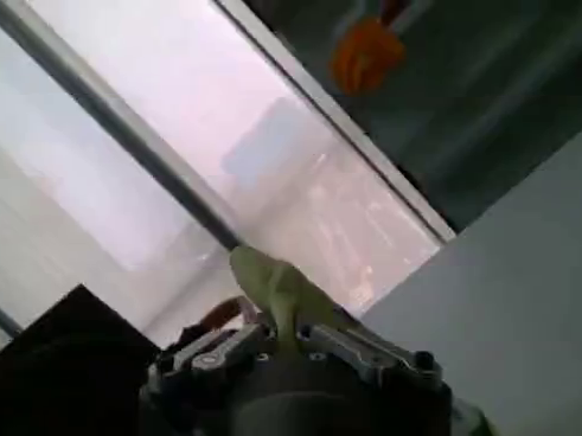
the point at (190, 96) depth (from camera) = 5.5 feet
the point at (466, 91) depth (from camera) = 4.6 feet
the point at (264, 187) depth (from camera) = 5.8 feet
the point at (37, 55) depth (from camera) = 5.4 feet
